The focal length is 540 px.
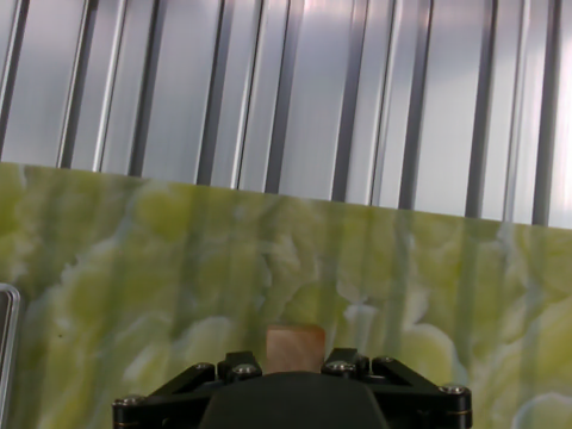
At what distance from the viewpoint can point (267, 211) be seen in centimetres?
31.4

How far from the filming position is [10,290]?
29.2 cm

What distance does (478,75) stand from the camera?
33.0 centimetres

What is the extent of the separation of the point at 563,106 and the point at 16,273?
337mm

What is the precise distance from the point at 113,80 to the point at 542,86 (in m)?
0.259

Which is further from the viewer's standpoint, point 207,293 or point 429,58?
point 429,58

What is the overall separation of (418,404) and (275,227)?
187 millimetres

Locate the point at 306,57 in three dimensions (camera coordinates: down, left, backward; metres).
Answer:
(-0.095, -0.013, -0.327)

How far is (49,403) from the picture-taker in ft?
0.977

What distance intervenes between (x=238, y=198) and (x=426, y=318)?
0.129 metres

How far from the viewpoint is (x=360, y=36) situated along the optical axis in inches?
13.00

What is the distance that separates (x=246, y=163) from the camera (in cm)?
31.8

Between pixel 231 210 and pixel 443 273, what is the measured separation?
0.129 metres

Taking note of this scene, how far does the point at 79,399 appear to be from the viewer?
298 mm

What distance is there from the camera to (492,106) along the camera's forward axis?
32.8 cm

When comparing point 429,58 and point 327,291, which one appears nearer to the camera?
point 327,291

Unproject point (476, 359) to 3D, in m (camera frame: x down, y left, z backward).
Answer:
(0.083, -0.110, -0.308)

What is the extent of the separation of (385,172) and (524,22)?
0.429ft

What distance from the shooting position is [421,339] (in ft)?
1.012

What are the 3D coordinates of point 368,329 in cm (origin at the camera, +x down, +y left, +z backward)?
(6.6, -4.8, -30.8)
